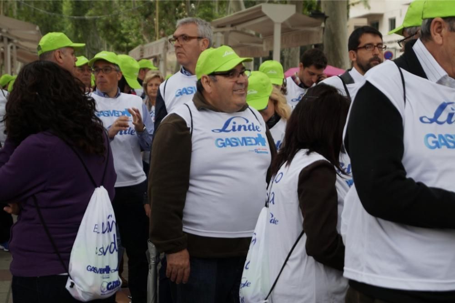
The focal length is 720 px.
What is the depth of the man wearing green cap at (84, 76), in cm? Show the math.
Endpoints: (82, 55), (87, 91)
Physical size ≈ 38.0 cm
Size in pixels = √((87 − 82)² + (91 − 55)²) = 36 px
Distance from the camera = focal length × physical size ÷ size in pixels = 720 × 38.0 ÷ 36 = 760.0 cm
